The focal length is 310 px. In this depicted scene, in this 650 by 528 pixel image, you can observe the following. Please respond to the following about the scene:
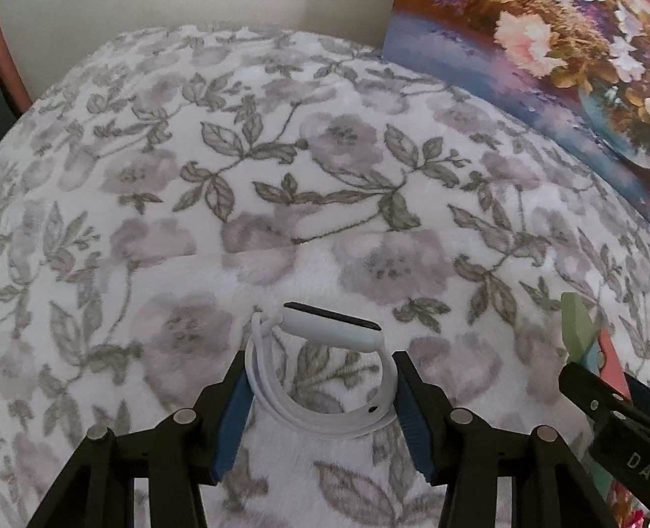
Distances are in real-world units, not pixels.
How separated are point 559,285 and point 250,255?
0.762 ft

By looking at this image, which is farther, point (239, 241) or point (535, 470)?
point (239, 241)

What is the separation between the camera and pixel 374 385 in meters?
0.157

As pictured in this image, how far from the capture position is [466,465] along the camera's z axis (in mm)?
51

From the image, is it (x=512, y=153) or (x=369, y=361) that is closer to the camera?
(x=369, y=361)

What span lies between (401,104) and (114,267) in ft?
0.915

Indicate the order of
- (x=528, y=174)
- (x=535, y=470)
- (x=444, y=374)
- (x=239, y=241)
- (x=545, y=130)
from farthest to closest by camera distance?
(x=545, y=130) > (x=528, y=174) > (x=239, y=241) > (x=444, y=374) > (x=535, y=470)

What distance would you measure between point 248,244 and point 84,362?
136 millimetres

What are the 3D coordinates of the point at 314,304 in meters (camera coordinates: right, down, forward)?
(-0.006, 0.023, 0.173)

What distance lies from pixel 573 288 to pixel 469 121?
18.6 centimetres

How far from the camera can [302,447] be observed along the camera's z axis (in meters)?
0.140

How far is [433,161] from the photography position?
0.749 feet

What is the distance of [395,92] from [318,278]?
21.4cm

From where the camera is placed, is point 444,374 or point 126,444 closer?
point 126,444

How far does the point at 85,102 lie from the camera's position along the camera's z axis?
0.254 m

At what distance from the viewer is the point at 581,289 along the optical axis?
0.628 ft

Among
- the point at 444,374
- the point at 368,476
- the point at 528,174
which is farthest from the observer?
the point at 528,174

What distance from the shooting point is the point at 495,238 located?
0.200 meters

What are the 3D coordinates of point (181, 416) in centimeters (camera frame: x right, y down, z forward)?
(-3.8, 4.0, 6.7)

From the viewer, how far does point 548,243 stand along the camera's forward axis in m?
0.204

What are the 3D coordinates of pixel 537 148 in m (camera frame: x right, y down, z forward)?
(0.231, -0.129, 0.258)

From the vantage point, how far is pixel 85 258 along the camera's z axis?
0.568 feet

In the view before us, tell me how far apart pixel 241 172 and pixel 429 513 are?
257 mm
